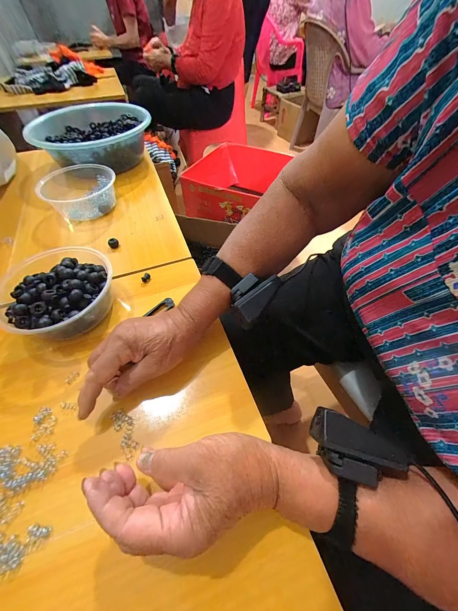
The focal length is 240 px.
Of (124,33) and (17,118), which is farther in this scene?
(124,33)

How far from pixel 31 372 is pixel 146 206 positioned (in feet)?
1.234

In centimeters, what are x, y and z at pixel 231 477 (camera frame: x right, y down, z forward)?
(0.2, 12.4, 17.4)

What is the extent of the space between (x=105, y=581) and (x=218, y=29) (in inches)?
66.19

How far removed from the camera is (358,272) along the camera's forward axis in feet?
0.793

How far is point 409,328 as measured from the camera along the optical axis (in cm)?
21.0

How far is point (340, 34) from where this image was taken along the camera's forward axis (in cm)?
116.5

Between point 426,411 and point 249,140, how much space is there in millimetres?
2247

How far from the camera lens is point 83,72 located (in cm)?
105.1

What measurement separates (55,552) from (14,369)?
7.86 inches

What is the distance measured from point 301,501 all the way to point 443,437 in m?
0.127

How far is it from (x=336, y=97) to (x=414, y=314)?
1778 mm

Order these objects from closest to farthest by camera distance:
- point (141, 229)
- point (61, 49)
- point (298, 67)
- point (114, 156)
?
point (141, 229) → point (114, 156) → point (61, 49) → point (298, 67)

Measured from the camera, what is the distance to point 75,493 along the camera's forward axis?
0.747ft

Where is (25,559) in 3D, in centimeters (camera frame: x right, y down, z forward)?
(-16.9, 21.1, 20.0)

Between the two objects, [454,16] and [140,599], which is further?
[140,599]

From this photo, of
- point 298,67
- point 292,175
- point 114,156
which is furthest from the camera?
point 298,67

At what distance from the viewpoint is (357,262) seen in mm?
242

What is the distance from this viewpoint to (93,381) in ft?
0.783

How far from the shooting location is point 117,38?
154.5 centimetres

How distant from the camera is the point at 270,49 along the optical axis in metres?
1.899

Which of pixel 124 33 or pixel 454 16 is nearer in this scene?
pixel 454 16

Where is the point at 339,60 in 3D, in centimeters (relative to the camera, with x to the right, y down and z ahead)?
(57.2, -127.1, 125.2)
